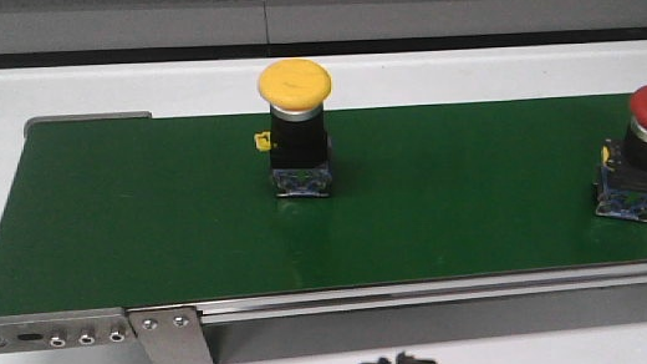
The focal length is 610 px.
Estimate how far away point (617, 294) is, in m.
0.429
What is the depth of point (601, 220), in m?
0.370
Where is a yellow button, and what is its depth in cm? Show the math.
Pixel: (294, 84)
Edges: (258, 84), (330, 84)
Size in the image = 330 - 258 = 72 px
True size ~ 3.7 cm
Distance = focal length * true size / size in the image = 610 * 3.7 / 72 = 31.3 cm
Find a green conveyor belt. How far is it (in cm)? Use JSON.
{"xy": [131, 213], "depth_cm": 35.5}
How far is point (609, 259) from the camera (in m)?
0.350
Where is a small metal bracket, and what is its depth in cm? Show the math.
Pixel: (169, 333)
Edges: (144, 349), (202, 330)
Size in the image = sqrt((202 - 144)**2 + (349 - 330)**2) = 61 px
True size ~ 3.6 cm
Distance = focal length * true size / size in the image = 610 * 3.6 / 61 = 36.0 cm
